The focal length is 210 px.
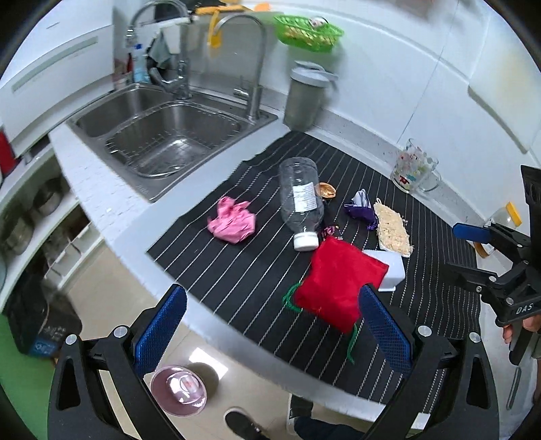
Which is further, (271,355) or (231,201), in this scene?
(231,201)

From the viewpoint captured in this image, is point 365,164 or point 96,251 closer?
point 365,164

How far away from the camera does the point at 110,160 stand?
322 millimetres

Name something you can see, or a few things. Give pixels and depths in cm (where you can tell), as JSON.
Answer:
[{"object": "crumpled pink wrapper", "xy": [232, 225], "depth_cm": 24.9}, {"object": "clear bottle", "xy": [300, 203]}]

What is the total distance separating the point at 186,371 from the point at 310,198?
2.604ft

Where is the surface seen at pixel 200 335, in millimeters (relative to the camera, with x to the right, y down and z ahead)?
(-79, 117, 197)

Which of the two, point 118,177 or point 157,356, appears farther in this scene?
point 118,177

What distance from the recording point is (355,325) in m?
0.230

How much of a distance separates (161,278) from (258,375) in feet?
0.521

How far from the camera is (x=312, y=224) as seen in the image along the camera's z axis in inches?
10.30

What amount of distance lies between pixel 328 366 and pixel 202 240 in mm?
221

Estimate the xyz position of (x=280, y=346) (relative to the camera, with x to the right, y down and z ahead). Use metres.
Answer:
(0.008, 0.130, 0.204)

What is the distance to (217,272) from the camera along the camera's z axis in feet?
0.791

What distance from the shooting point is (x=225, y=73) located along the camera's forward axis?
0.519m

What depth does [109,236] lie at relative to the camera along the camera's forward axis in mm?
235

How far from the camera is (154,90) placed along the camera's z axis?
589mm

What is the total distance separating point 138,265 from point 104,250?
3.836 ft

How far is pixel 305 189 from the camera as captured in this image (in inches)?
10.45
